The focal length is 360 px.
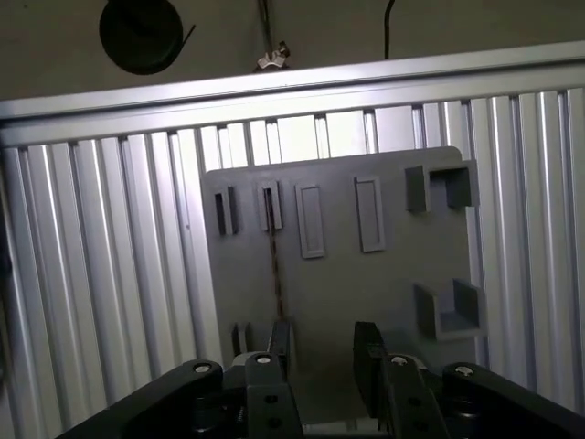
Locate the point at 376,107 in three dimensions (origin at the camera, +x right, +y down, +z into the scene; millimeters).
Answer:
(67, -93, 288)

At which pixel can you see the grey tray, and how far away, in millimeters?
(338, 293), 290 millimeters

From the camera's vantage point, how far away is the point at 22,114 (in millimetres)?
280

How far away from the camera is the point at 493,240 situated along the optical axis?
297 mm

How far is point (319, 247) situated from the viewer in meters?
0.280

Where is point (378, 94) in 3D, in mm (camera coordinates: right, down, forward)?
(69, -103, 288)

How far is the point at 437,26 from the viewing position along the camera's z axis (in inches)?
40.95

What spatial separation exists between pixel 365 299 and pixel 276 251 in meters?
0.081

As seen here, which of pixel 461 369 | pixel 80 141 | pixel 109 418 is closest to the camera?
pixel 109 418

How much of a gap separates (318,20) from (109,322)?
40.75 inches

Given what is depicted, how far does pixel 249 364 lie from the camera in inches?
4.34

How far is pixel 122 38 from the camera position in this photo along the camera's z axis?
3.384 ft

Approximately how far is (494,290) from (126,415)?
0.301m

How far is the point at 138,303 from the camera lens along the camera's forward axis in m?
0.294

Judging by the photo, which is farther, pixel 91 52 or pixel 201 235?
pixel 91 52

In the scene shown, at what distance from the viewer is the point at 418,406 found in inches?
3.37

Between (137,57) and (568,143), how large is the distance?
1.087 metres

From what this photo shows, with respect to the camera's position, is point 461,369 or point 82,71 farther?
point 82,71
